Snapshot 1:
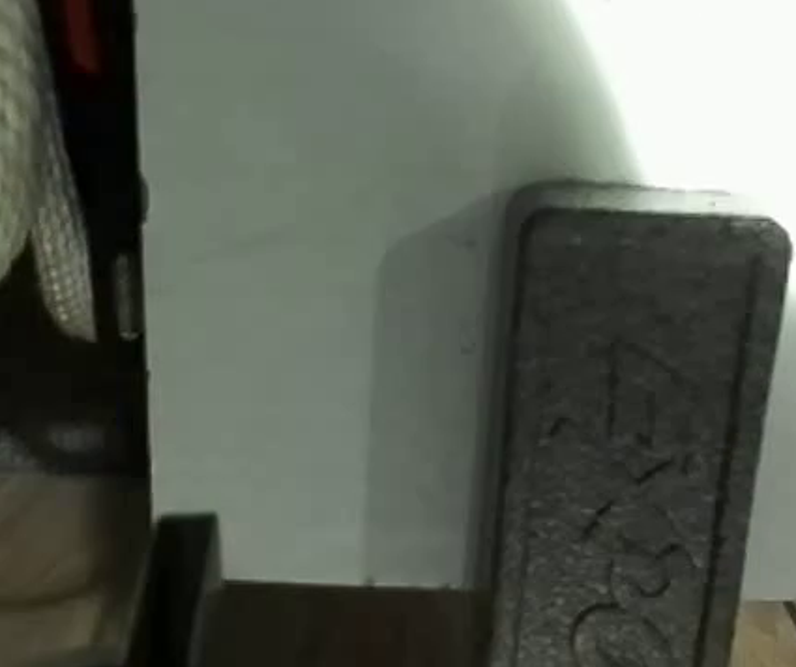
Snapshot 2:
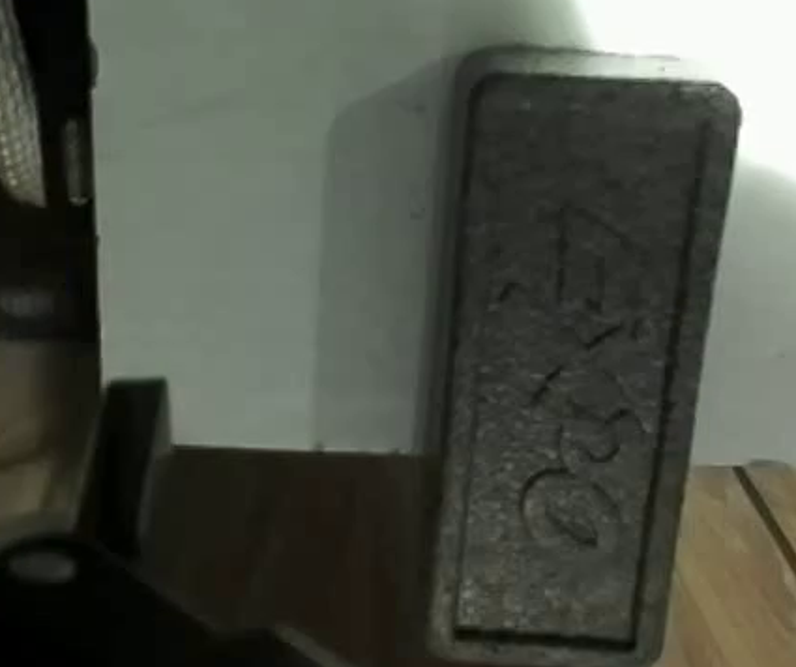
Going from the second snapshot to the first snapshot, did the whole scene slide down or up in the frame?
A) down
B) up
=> A
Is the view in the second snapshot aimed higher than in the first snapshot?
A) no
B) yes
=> A
